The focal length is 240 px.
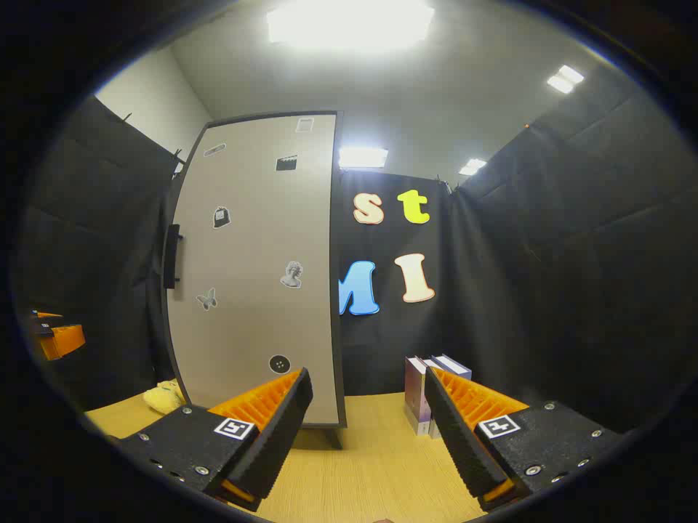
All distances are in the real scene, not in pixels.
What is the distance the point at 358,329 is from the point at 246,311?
2.315ft

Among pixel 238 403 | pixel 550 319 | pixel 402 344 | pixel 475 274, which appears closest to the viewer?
pixel 238 403

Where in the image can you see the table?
(373, 458)

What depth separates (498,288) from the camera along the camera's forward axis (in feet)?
1.941

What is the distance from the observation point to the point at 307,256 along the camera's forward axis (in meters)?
0.432

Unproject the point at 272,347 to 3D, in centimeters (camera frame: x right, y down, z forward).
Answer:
(-15.1, 18.7, 40.7)

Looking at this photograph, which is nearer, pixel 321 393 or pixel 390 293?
pixel 321 393

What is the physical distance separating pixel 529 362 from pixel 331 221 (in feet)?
2.043

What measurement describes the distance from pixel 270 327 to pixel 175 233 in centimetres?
29.6

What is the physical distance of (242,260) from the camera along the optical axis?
41.9 centimetres

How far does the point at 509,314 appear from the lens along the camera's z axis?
529 millimetres

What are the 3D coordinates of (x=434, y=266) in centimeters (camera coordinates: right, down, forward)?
(39.2, 2.4, 102.4)

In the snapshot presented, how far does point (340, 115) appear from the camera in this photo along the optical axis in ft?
1.566

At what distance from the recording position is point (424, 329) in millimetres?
965

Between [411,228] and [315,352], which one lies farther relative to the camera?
[411,228]

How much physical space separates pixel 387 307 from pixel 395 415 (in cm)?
56.6

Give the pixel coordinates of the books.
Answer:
(417, 395)

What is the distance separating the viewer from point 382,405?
709 mm

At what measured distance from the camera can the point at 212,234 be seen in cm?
41.6
